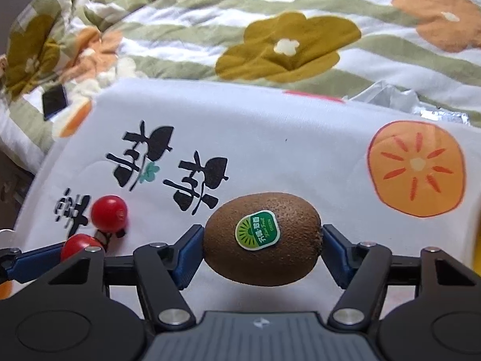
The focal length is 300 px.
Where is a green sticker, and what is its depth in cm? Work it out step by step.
Location: (262, 238)
Endpoints: (235, 239), (278, 224)
Apparent span = √((278 − 235)² + (239 − 224)²) = 46 px
Physical span ≈ 1.8 cm
Distance from the camera = focal length × physical span ÷ apparent span = 300 × 1.8 ÷ 46 = 11.7 cm
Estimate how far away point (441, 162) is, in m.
0.196
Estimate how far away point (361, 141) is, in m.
0.220
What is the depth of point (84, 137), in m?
0.282
